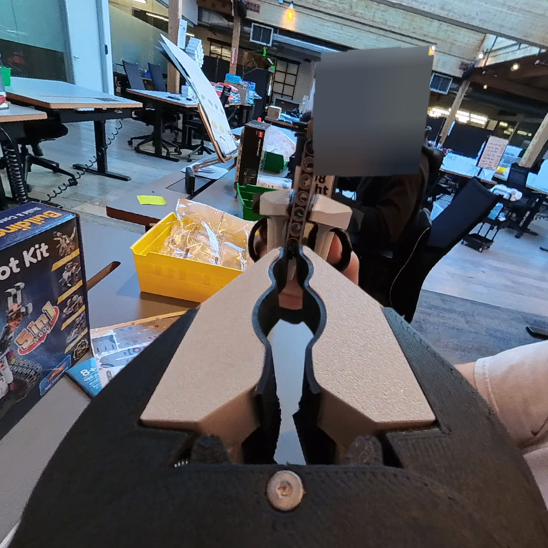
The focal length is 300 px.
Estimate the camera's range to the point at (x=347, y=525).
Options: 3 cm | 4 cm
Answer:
4 cm
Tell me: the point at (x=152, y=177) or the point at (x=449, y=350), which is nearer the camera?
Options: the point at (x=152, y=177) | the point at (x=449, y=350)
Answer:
the point at (x=449, y=350)
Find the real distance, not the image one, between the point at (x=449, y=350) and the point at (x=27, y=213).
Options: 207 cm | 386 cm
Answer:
207 cm
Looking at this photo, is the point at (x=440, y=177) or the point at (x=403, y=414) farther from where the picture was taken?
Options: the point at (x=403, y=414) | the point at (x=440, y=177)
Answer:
the point at (x=440, y=177)
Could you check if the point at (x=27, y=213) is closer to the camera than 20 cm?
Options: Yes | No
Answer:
No
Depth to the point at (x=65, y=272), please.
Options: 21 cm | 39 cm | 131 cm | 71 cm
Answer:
39 cm
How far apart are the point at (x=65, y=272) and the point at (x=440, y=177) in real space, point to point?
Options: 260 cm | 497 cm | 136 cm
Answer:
497 cm
